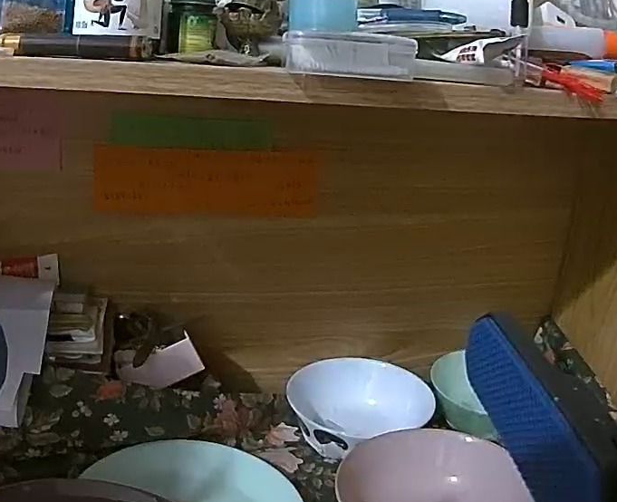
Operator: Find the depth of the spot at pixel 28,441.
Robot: 36.7 centimetres.
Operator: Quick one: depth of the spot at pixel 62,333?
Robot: 39.9 centimetres.
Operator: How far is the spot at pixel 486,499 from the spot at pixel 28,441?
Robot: 35.9 centimetres.
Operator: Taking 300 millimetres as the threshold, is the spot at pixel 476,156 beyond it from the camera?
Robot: Yes.
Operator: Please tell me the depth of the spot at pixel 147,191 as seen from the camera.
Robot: 47.2 centimetres.
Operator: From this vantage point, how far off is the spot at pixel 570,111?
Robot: 30.8 centimetres.
